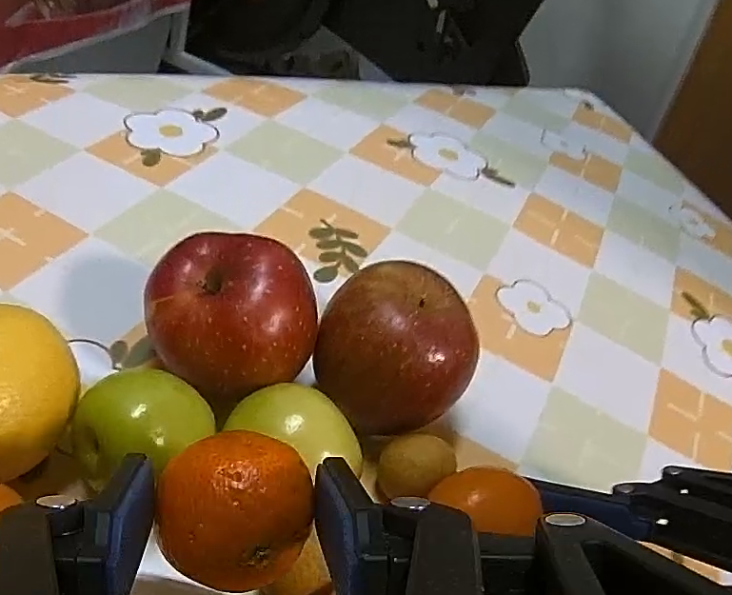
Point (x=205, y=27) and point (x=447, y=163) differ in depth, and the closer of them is point (x=447, y=163).
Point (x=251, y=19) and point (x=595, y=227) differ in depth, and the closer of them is point (x=595, y=227).
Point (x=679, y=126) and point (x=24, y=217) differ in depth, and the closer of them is point (x=24, y=217).
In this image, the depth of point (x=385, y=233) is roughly 38.2 cm.
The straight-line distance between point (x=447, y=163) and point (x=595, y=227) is 10.6 cm.
